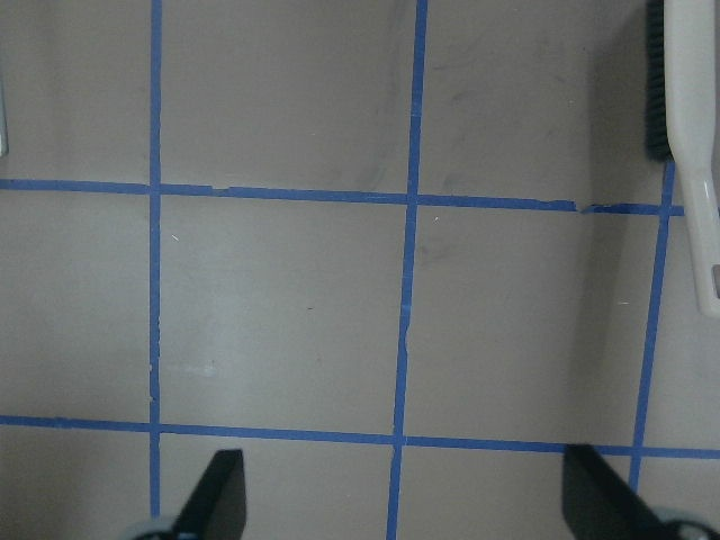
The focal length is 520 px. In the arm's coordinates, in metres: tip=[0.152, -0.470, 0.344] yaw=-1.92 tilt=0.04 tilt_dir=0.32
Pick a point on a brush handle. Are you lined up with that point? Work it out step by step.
Brush handle: pixel (681, 66)
Going straight down, the gripper lands at: (386, 308)
Offset right in the picture ≈ 0.243 m
Offset up in the picture ≈ 0.203 m
Picture right, in the arm's axes = (cos(yaw), sin(yaw)) = (cos(-1.92), sin(-1.92)) = (-0.342, -0.940)
Picture up, in the arm's axes = (-sin(yaw), cos(yaw)) = (0.940, -0.342)
Move = offset right * picture right + offset up * picture up = 0.243 * (-0.342, -0.940) + 0.203 * (0.940, -0.342) = (0.108, -0.298) m
Goal = tip + move = (0.152, -0.470) + (0.108, -0.298) = (0.260, -0.768) m
Length of the move = sqrt(0.108^2 + (-0.298)^2) = 0.317 m
Lined up (within 0.02 m)? 0.317 >= 0.02, so no
